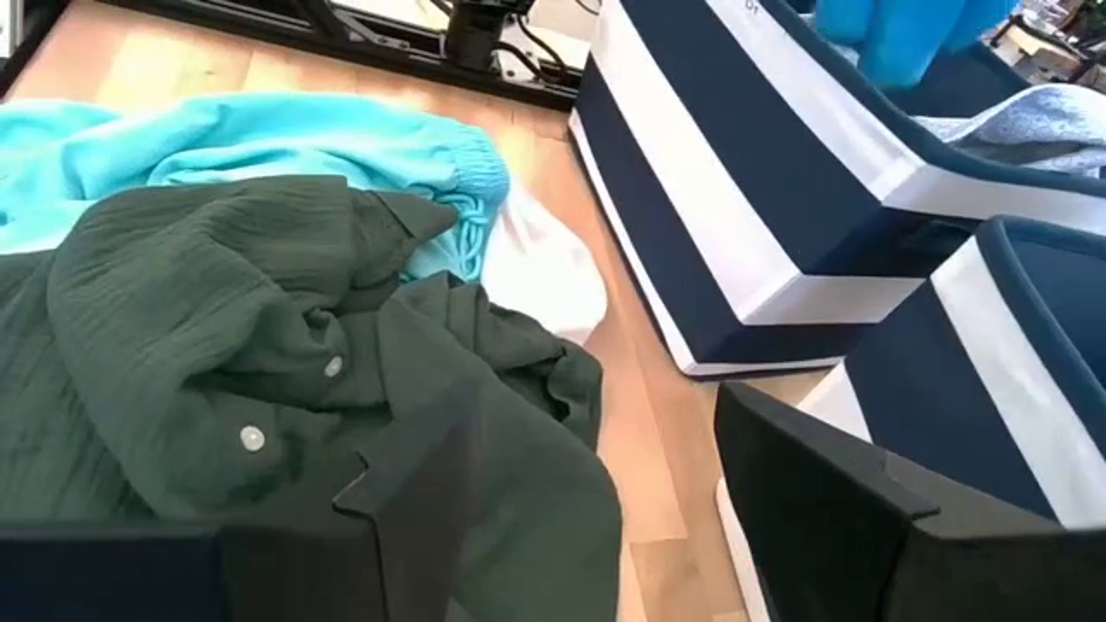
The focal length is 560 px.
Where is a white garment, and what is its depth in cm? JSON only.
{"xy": [543, 282], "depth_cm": 44.0}
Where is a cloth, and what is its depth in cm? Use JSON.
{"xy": [209, 320], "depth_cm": 24.8}
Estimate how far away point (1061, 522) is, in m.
0.194
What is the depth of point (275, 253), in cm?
28.8
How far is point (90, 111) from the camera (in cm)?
38.0
